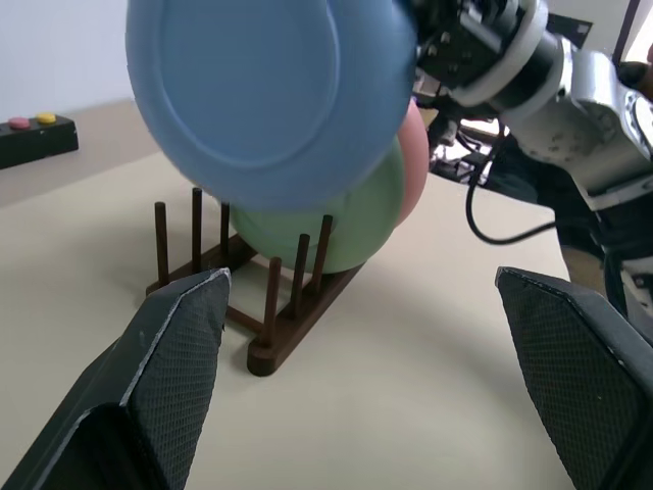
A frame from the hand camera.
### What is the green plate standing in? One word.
Rack

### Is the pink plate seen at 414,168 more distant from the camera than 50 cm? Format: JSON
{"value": false}

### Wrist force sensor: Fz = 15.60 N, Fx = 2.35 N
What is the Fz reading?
The Fz reading is 15.60 N.

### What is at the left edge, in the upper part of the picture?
Black box with coloured buttons

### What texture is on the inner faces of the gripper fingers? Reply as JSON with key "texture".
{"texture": "grid"}

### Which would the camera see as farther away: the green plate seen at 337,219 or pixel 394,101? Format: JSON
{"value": "green plate seen at 337,219"}

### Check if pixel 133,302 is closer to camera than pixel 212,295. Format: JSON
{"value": false}

